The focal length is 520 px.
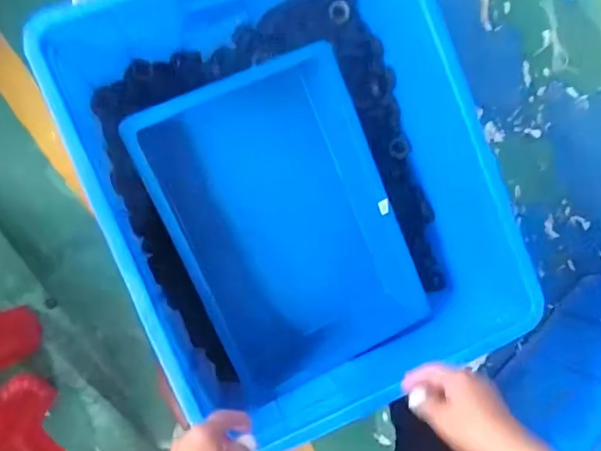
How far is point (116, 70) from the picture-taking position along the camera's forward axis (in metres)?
0.833

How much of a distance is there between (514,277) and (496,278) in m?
0.051

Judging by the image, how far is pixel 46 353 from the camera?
948 mm

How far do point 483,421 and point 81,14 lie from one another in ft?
2.124

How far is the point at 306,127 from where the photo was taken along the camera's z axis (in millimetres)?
814

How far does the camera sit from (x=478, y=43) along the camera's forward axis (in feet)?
3.870

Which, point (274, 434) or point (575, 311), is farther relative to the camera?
point (575, 311)

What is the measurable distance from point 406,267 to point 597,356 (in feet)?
1.317

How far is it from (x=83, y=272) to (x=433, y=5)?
2.453 ft

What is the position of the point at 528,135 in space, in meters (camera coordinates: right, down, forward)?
(0.515, -0.203, 1.171)

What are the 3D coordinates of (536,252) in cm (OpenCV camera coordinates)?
(51.6, 5.9, 113.1)

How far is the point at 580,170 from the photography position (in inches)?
46.61

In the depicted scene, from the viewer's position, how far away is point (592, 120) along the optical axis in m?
1.212

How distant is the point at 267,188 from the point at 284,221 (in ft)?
0.204

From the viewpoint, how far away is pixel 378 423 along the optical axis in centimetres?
104.4

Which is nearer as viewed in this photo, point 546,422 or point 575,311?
point 546,422

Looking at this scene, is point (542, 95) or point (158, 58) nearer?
point (158, 58)

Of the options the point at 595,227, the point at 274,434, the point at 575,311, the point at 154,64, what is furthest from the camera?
the point at 595,227

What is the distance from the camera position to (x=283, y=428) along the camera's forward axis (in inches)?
26.72

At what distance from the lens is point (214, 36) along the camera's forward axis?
0.904 metres

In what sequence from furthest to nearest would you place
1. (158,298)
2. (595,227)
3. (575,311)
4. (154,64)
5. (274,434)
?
(595,227) > (575,311) > (154,64) > (158,298) > (274,434)

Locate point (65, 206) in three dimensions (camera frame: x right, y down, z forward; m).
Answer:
(-0.430, -0.035, 0.947)

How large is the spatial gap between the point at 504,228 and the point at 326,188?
27.8cm
